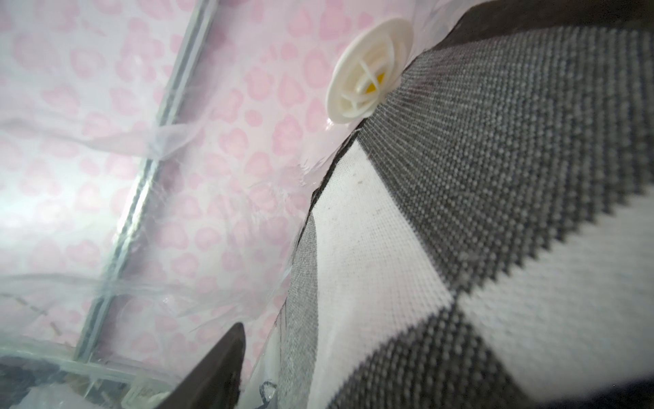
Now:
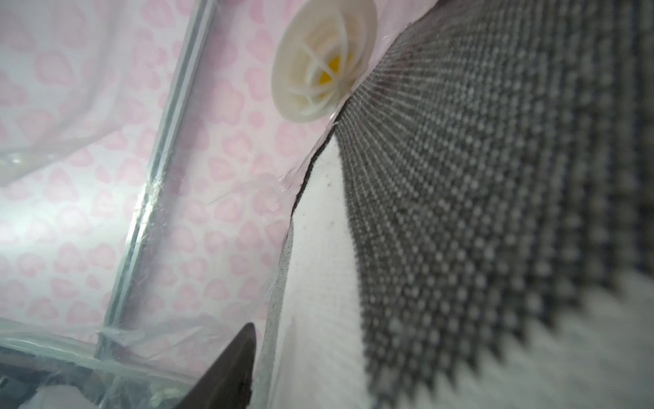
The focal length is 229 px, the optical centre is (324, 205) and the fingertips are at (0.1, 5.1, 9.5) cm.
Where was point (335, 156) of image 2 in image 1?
[363, 158]
